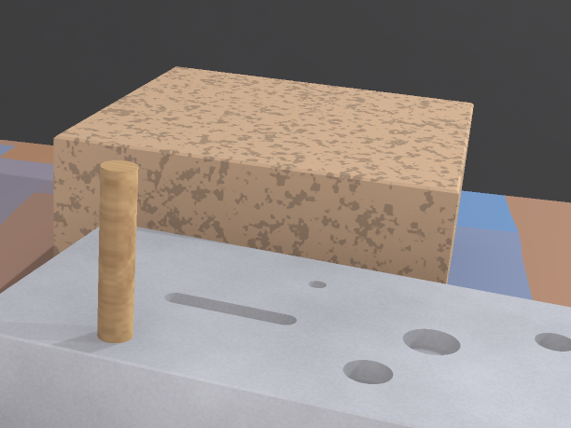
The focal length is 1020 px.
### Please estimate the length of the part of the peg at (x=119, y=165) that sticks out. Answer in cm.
4.2 cm.

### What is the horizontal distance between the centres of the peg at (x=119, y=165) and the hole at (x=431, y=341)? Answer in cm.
7.8 cm.

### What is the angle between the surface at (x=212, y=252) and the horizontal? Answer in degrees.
0°.

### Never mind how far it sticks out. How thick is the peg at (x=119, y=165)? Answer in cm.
0.8 cm.

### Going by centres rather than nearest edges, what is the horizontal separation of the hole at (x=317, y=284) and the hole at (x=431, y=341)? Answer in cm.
4.1 cm.

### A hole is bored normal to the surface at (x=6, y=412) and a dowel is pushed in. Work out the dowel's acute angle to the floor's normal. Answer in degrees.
90°.

